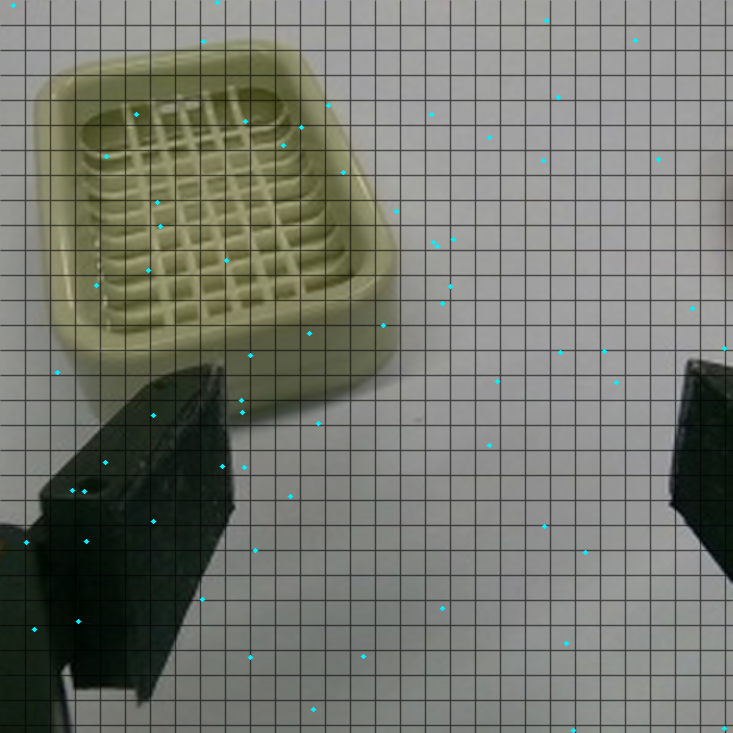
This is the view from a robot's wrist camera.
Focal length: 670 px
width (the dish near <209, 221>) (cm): 8
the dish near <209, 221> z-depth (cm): 19
